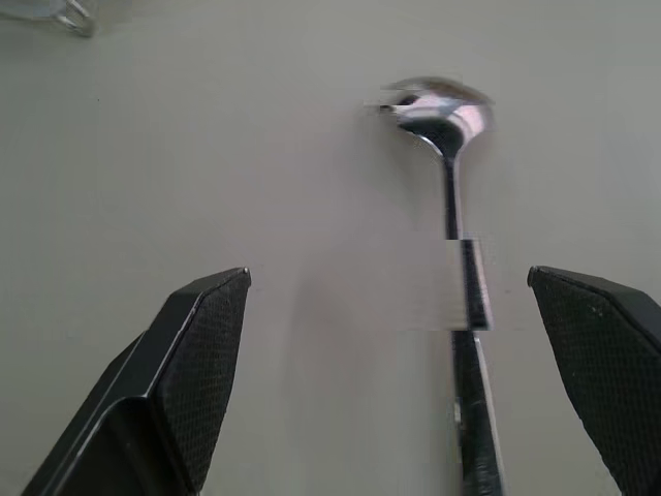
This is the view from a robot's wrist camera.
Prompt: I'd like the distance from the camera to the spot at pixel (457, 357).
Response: 12.1 cm from the camera.

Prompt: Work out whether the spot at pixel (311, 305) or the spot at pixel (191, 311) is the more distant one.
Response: The farther one is the spot at pixel (311, 305).

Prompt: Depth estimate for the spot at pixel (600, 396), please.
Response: It's roughly 7.4 cm from the lens.

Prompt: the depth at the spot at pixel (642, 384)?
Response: The depth is 6.4 cm.

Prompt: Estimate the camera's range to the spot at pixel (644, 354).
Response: It's about 6.4 cm away.

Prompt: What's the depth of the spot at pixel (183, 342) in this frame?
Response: Estimated at 6.6 cm.

